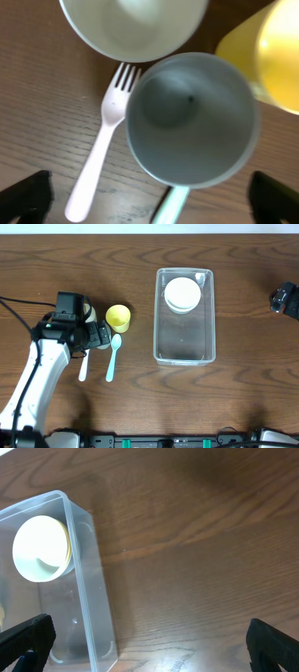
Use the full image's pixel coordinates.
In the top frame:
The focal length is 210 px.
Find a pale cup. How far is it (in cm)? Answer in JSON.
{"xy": [192, 120], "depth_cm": 19.9}
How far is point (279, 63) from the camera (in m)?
0.17
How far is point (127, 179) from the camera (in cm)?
20.7
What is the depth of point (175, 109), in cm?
20.0
